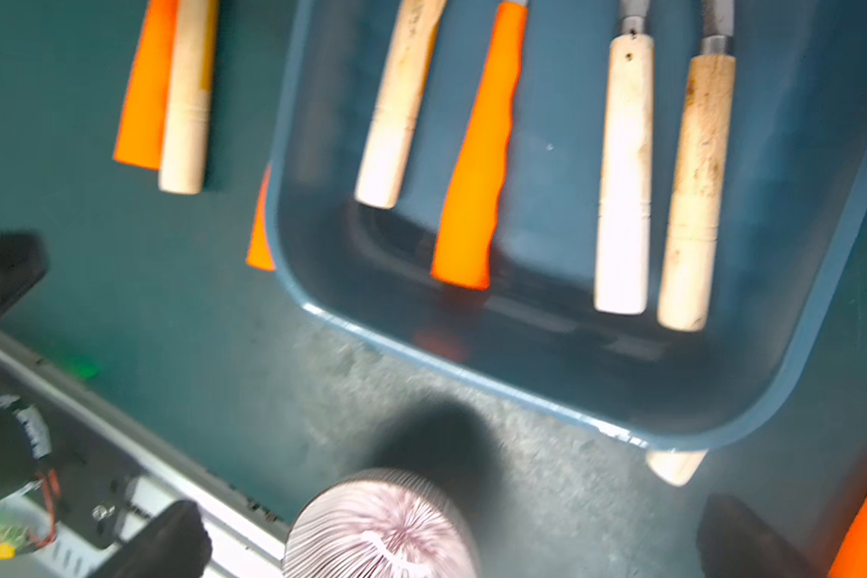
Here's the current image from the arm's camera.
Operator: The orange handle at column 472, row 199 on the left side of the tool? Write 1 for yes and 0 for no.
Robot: 0
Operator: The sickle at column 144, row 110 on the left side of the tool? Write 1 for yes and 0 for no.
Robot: 1
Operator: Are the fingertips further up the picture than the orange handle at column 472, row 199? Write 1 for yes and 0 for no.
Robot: 0
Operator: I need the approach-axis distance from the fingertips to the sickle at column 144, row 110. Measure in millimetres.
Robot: Roughly 264 millimetres
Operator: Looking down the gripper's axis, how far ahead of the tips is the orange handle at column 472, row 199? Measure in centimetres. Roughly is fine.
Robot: Roughly 19 centimetres
